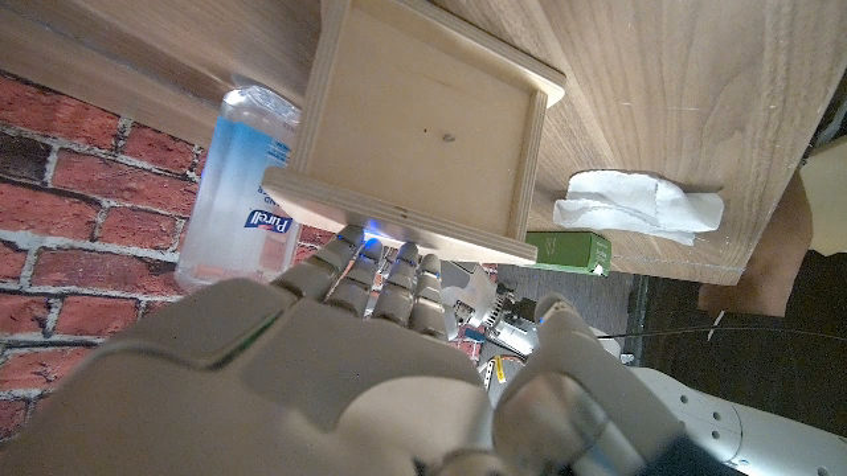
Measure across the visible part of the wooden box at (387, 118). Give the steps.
True size ≈ 12.5 cm
Edge pixels: (306, 98), (534, 155)
Size in the image = √((534 − 306)² + (155 − 98)²) = 235 px
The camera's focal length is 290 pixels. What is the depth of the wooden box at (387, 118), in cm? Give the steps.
Distance = focal length × true size / size in the image = 290 × 12.5 / 235 = 15.4 cm
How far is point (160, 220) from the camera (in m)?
0.514
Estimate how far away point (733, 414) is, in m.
0.289
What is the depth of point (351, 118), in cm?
13.7
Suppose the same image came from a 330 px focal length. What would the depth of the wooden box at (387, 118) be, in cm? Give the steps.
Distance = focal length × true size / size in the image = 330 × 12.5 / 235 = 17.6 cm
